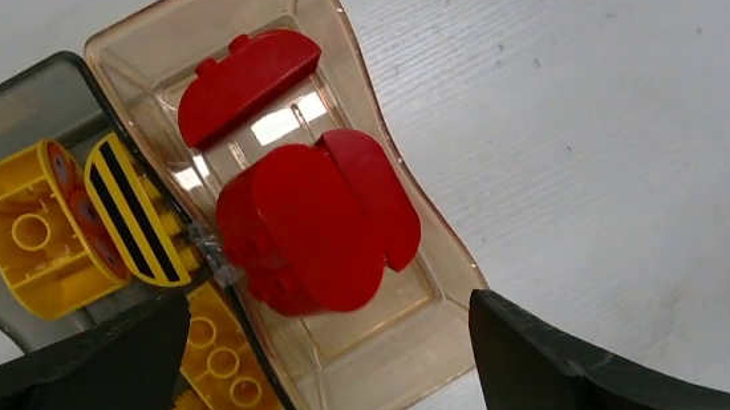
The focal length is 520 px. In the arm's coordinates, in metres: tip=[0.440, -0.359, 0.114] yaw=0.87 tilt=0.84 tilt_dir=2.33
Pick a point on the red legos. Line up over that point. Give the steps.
Red legos: pixel (308, 230)
Going straight down, the gripper lands at: (318, 288)
Offset right in the picture ≈ -0.003 m
Offset up in the picture ≈ 0.019 m
Picture right, in the arm's axes = (cos(yaw), sin(yaw)) = (cos(0.87), sin(0.87)) = (0.645, 0.764)
Picture up, in the arm's axes = (-sin(yaw), cos(yaw)) = (-0.764, 0.645)
Move = offset right * picture right + offset up * picture up = -0.003 * (0.645, 0.764) + 0.019 * (-0.764, 0.645) = (-0.016, 0.010) m
New position = tip + move = (0.440, -0.359) + (-0.016, 0.010) = (0.424, -0.349) m
Length of the move = sqrt((-0.016)^2 + 0.010^2) = 0.019 m
Lined up to begin with (within 0.02 m)? 0.019 < 0.02, so yes
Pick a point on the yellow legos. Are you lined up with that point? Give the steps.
Yellow legos: pixel (29, 238)
Going straight down, the gripper lands at: (318, 288)
Offset right in the picture ≈ -0.101 m
Offset up in the picture ≈ 0.018 m
Picture right, in the arm's axes = (cos(yaw), sin(yaw)) = (cos(0.87), sin(0.87)) = (0.645, 0.764)
Picture up, in the arm's axes = (-sin(yaw), cos(yaw)) = (-0.764, 0.645)
Move = offset right * picture right + offset up * picture up = -0.101 * (0.645, 0.764) + 0.018 * (-0.764, 0.645) = (-0.079, -0.066) m
New position = tip + move = (0.440, -0.359) + (-0.079, -0.066) = (0.361, -0.425) m
Length of the move = sqrt((-0.079)^2 + (-0.066)^2) = 0.103 m
Lined up (within 0.02 m)? 0.103 >= 0.02, so no
